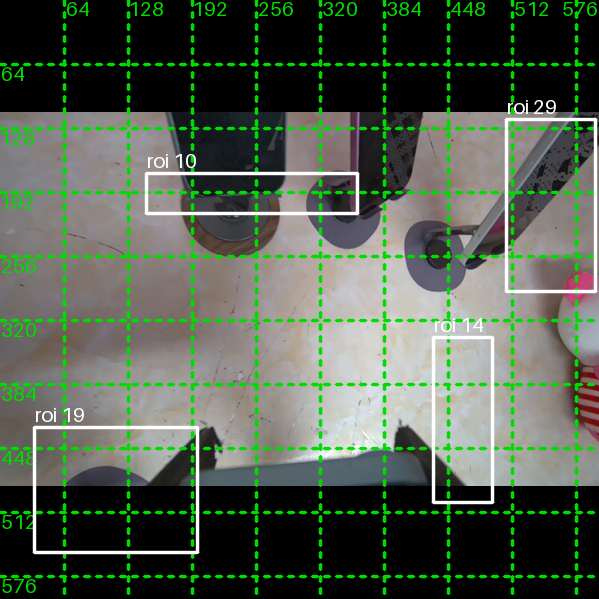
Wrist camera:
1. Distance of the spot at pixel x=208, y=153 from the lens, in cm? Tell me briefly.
The spot at pixel x=208, y=153 sits about 15.6 centimeters away.
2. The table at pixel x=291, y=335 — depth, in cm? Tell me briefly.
Around 23.7 centimeters.
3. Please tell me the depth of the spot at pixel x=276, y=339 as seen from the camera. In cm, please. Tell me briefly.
About 23.3 centimeters.
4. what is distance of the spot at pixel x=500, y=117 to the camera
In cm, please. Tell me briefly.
35.0 centimeters from the camera.
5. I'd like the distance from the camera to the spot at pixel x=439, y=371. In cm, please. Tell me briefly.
Roughly 26.3 centimeters.
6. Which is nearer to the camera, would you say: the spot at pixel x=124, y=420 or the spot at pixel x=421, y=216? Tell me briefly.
That would be the spot at pixel x=124, y=420.
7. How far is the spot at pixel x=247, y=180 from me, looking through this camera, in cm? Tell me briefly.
Roughly 17.3 centimeters.
